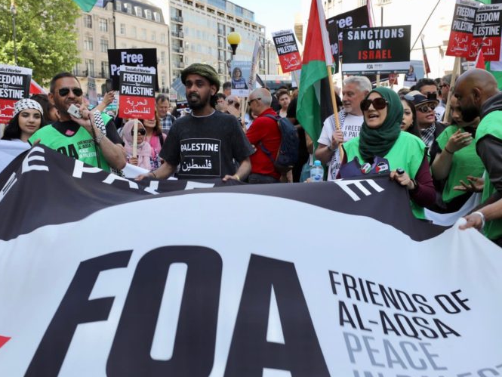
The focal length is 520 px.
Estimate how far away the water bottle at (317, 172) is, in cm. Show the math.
Edge pixels: (318, 160), (315, 181)
True size ≈ 21.6 cm
Apparent size = √((318 - 315)² + (181 - 160)²) = 21 px
Depth = focal length · true size / apparent size = 520 · 21.6 / 21 = 534.9 cm
